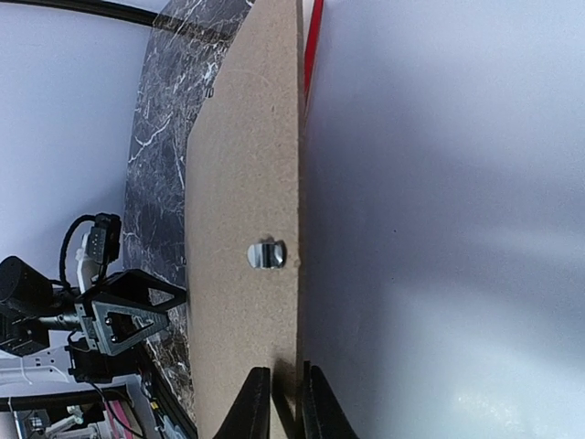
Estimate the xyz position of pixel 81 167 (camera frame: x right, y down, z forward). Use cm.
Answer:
(-46.4, -12.0, 60.8)

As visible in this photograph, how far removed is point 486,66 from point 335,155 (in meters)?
0.102

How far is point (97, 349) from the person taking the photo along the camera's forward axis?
28.2cm

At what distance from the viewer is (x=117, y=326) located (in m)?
0.286

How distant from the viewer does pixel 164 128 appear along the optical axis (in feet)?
1.453

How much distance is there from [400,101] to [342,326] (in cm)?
13.3

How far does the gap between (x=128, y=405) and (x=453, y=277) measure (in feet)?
3.004

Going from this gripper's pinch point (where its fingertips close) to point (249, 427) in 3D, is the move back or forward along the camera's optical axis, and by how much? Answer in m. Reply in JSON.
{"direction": "back", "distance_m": 0.033}

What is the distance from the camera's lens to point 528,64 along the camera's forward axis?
0.318 feet

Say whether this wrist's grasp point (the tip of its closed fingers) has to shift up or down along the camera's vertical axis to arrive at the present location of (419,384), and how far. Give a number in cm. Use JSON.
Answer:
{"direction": "down", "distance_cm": 3.4}

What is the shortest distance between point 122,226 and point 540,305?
74.5 centimetres

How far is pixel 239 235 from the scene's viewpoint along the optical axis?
14.2 cm

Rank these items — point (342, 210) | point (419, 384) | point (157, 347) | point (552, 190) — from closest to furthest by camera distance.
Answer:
point (552, 190)
point (419, 384)
point (342, 210)
point (157, 347)

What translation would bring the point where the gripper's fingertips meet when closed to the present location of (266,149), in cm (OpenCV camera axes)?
(-0.7, -7.8, 1.9)

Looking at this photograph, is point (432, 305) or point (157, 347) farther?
point (157, 347)

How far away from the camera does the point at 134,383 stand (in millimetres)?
635

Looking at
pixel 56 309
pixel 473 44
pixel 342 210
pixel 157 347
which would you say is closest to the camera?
pixel 473 44

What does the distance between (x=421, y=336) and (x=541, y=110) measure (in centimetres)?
12.0

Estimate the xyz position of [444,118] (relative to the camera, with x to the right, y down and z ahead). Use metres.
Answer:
(0.077, -0.049, 0.132)

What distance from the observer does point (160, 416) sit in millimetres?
484

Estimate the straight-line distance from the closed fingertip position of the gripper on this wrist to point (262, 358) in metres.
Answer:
0.016

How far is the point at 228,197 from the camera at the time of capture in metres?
0.167

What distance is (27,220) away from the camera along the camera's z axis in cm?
54.3

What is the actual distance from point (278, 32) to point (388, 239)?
11.2 centimetres

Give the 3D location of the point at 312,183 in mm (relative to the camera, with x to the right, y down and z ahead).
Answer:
(18, -24, 201)

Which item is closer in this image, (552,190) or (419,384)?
(552,190)

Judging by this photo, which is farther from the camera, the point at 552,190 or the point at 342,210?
the point at 342,210
